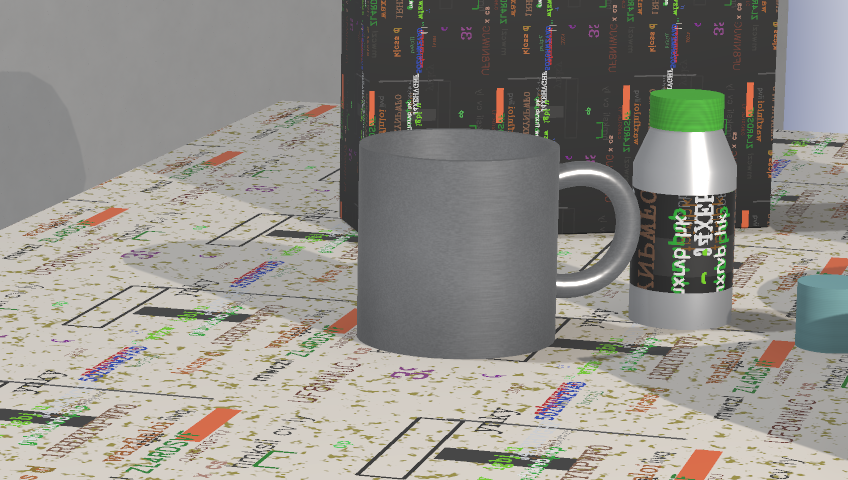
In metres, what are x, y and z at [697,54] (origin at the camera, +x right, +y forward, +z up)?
(0.127, 1.410, 0.086)

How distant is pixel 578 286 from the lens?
47.56 inches

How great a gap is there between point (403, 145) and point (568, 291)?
0.09 m

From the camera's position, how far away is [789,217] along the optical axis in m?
1.46

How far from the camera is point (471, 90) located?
4.546 ft

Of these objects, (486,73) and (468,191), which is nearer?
(468,191)

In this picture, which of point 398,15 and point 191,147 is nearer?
point 398,15

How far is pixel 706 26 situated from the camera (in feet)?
4.62

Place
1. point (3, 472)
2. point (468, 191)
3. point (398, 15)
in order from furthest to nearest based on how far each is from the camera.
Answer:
1. point (398, 15)
2. point (468, 191)
3. point (3, 472)

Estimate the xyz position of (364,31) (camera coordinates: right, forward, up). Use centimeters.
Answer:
(-2.7, 137.9, 9.5)

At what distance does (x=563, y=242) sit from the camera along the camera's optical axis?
139.3 centimetres

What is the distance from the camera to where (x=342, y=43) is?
4.667 ft

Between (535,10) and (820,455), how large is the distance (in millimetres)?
402

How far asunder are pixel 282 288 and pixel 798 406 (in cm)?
27.2

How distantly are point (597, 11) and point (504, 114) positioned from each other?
0.06 metres

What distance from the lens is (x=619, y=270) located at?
1.21 metres

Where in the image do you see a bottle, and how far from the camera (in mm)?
(684,214), 1211 mm

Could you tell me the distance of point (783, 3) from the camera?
6488mm
